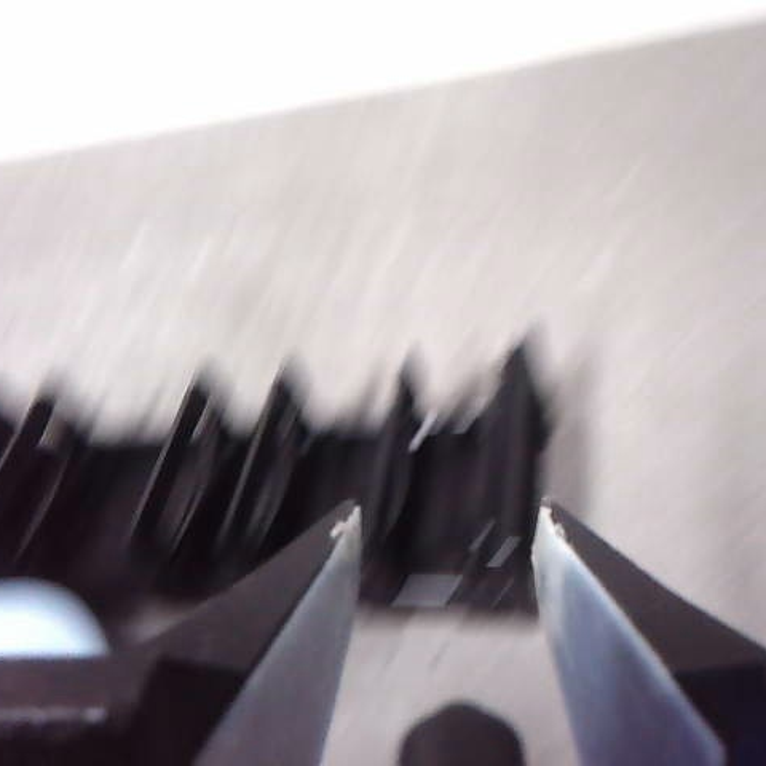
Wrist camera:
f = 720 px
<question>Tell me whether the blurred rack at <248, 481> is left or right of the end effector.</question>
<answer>left</answer>
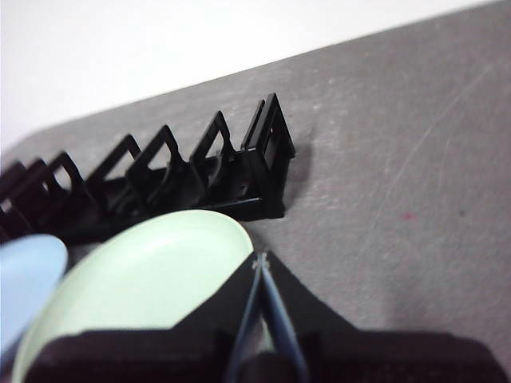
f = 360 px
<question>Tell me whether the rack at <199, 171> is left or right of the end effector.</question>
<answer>left</answer>
